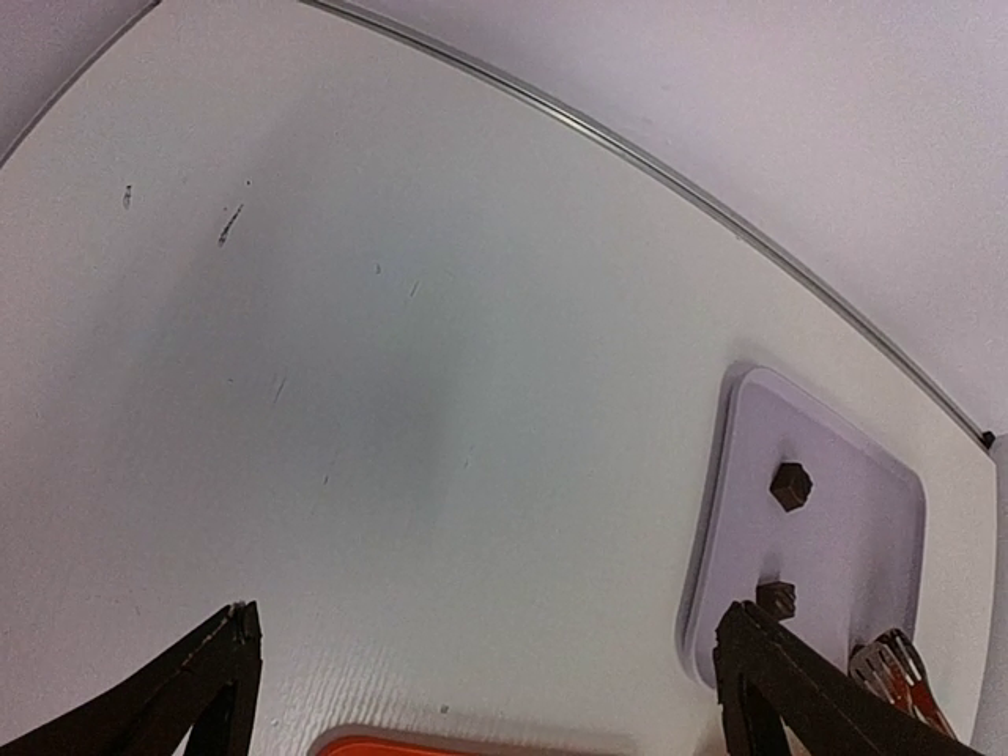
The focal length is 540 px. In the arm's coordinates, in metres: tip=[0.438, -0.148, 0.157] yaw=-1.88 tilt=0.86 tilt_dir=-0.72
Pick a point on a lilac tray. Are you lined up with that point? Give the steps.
Lilac tray: pixel (848, 550)
Where the gripper would land if lowered vertically: (350, 584)
Gap right in the picture ≈ 0.375 m
Gap up in the picture ≈ -0.007 m (as if seen from straight overhead; perspective puts the point's pixel above the landing spot)
Picture right, in the arm's axes = (cos(yaw), sin(yaw)) = (cos(-1.88), sin(-1.88)) = (-0.304, -0.953)
Picture up, in the arm's axes = (-sin(yaw), cos(yaw)) = (0.953, -0.304)
Move = gap right * picture right + gap up * picture up = 0.375 * (-0.304, -0.953) + (-0.007) * (0.953, -0.304) = (-0.121, -0.355) m
Goal = tip + move = (0.438, -0.148) + (-0.121, -0.355) = (0.317, -0.503) m
Distance to move = sqrt((-0.121)^2 + (-0.355)^2) = 0.375 m
Lined up (within 0.02 m)? 0.375 >= 0.02, so no
